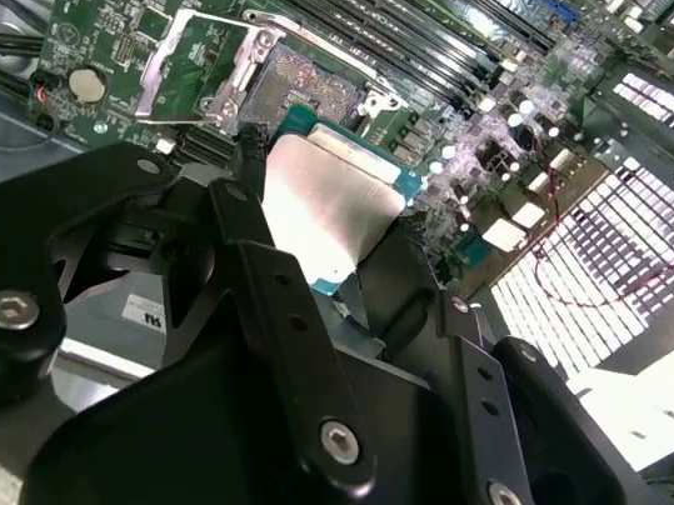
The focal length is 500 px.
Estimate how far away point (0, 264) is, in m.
0.066
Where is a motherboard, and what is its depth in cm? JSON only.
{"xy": [464, 53], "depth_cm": 27.0}
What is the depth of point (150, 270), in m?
0.105
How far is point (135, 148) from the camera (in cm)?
10.8
